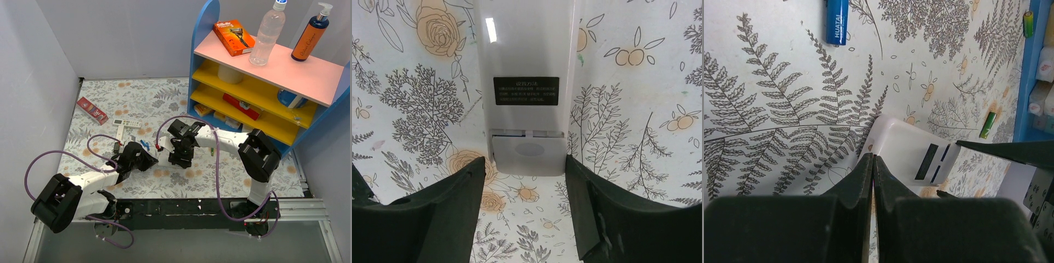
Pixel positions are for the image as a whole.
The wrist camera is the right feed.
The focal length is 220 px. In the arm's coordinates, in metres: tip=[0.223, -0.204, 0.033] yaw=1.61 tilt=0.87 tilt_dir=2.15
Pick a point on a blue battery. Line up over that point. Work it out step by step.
Blue battery: pixel (837, 22)
Where the gripper would land: (857, 150)
Error right in the picture ≈ -0.018 m
Error up in the picture ≈ 0.085 m
Picture right, in the arm's axes = (cos(yaw), sin(yaw)) = (cos(1.61), sin(1.61)) = (-0.039, 0.999)
Picture up, in the arm's axes = (-sin(yaw), cos(yaw)) = (-0.999, -0.039)
Move = error right * picture right + error up * picture up = -0.018 * (-0.039, 0.999) + 0.085 * (-0.999, -0.039) = (-0.084, -0.021) m
New position = tip + move = (0.223, -0.204) + (-0.084, -0.021) = (0.139, -0.225) m
Length of the move = sqrt((-0.084)^2 + (-0.021)^2) = 0.087 m
Lined up already (within 0.02 m)? 0.087 >= 0.02, so no
